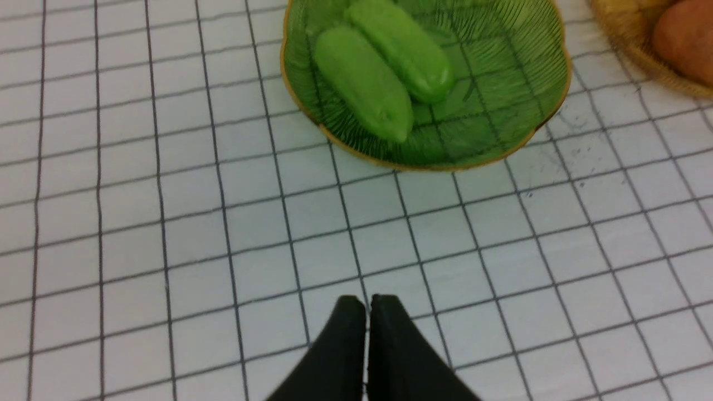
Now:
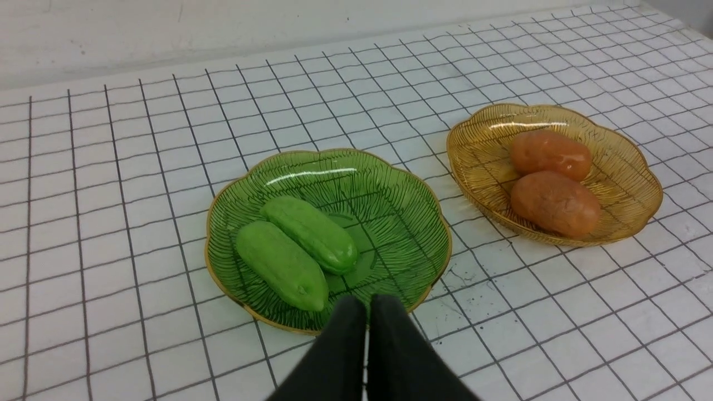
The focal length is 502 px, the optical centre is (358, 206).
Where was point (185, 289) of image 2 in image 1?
[257, 99]
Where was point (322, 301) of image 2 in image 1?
[405, 132]
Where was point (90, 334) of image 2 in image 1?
[160, 133]
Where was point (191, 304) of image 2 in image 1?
[264, 116]
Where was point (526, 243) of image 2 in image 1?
[658, 90]
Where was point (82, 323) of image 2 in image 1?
[152, 121]
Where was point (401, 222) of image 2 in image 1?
[509, 47]
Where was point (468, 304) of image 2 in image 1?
[571, 156]
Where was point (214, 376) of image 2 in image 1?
[283, 195]
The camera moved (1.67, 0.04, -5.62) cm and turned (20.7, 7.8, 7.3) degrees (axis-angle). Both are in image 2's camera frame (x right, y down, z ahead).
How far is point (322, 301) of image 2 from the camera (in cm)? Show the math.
In image 1: (405, 132)
Lens distortion: small
Corrected for the turn = (405, 132) rotated by (-20.7, -7.8, -7.3) degrees = (338, 314)
Shift in x = 338 - 322 = 16 px
Pixels from centre = 338 - 358 = -20 px
Depth = (focal length * move right - pixels from centre * move ahead) / shift = (502 * 1.67 - (-20) * (-5.62)) / 16 = (838.34 - 112.4) / 16 = 725.94 / 16 = 45.4 cm
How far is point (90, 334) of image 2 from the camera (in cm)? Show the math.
In image 1: (160, 133)
Lens distortion: small
Corrected for the turn = (160, 133) rotated by (-20.7, -7.8, -7.3) degrees = (73, 351)
Shift in x = 73 - 90 = -17 px
Pixels from centre = 73 - 358 = -285 px
Depth = (focal length * move right - pixels from centre * move ahead) / shift = (502 * 1.67 - (-285) * (-5.62)) / (-17) = (838.34 - 1601.7) / (-17) = -763.36 / (-17) = 44.9 cm
